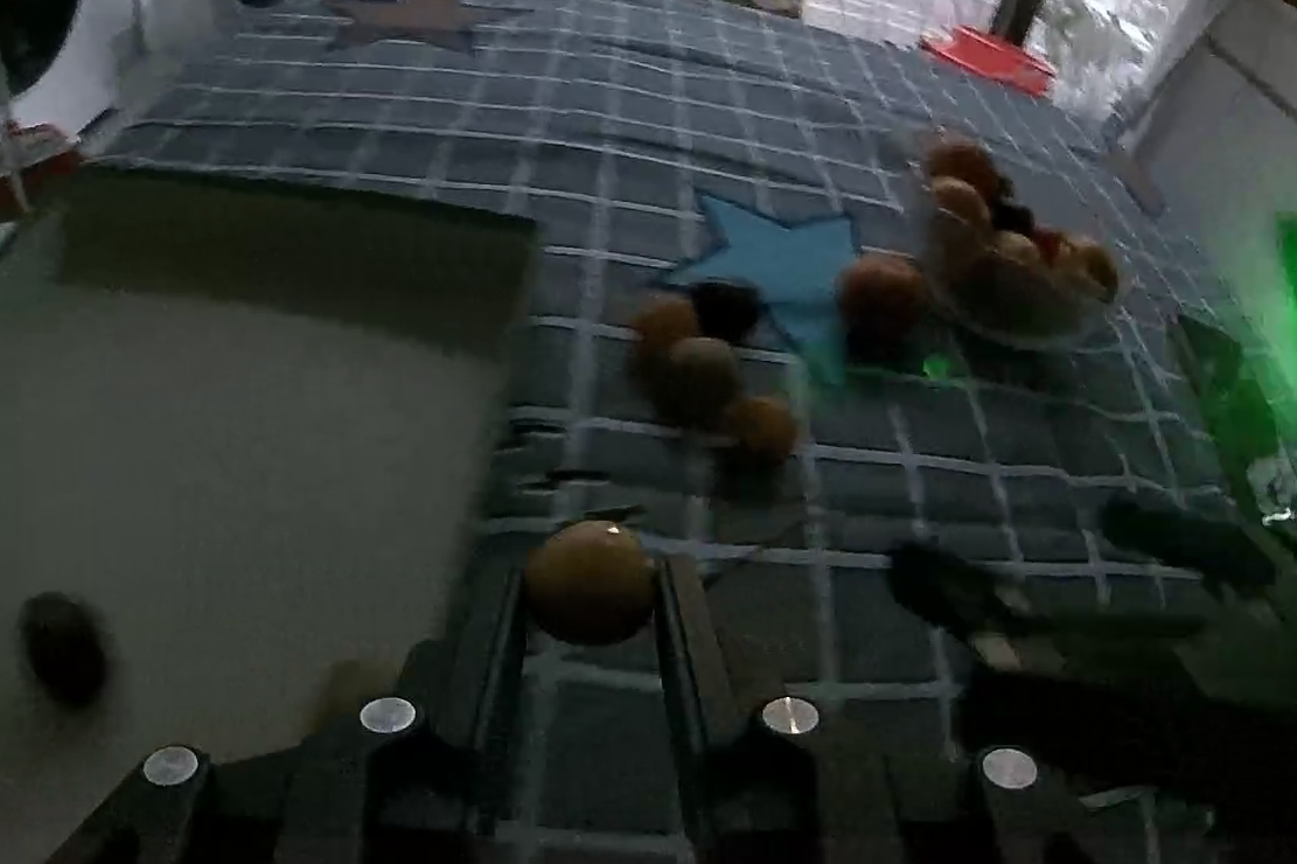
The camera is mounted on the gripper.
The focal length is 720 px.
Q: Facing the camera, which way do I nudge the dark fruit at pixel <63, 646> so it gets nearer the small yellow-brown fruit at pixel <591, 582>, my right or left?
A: Left.
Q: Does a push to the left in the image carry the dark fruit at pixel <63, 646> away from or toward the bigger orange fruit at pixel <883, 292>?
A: Away from.
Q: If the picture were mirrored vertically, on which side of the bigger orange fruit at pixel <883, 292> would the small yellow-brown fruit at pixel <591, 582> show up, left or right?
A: Left.
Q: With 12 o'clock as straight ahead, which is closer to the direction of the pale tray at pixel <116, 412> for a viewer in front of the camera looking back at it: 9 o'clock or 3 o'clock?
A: 3 o'clock.
